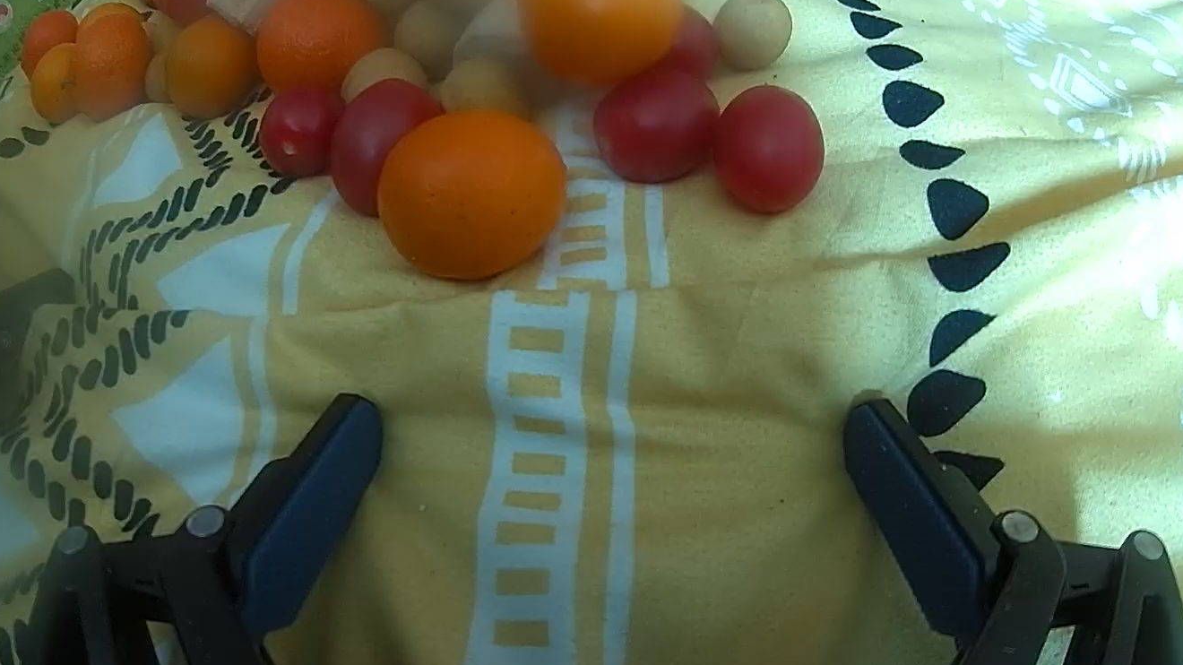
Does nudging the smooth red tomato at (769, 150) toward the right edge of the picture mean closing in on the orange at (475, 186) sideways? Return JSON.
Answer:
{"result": "no"}
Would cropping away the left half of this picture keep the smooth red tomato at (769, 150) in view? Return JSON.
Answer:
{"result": "yes"}
